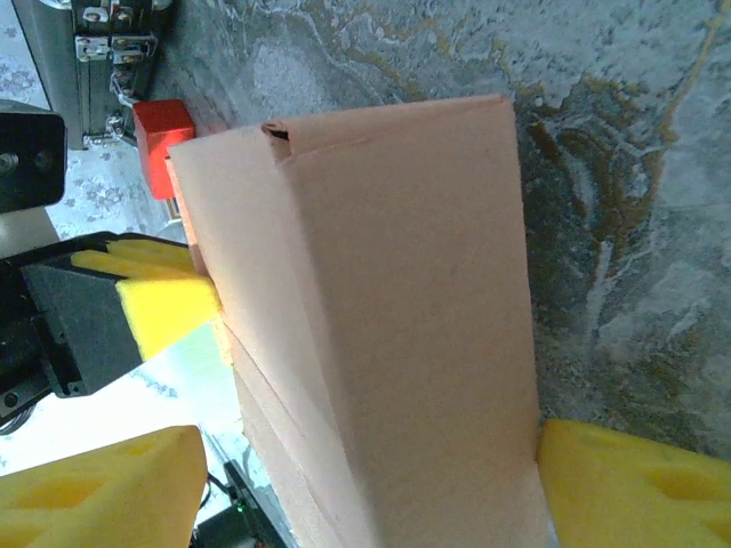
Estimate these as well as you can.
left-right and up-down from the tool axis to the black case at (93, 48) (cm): 15.1 to the left, then 8.1 up
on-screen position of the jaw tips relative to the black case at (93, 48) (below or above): below
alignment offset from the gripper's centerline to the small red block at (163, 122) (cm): 12.7 to the left, then 4.0 up
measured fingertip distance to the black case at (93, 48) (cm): 26.6
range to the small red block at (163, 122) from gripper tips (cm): 25.8
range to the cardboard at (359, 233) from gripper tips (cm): 5.0
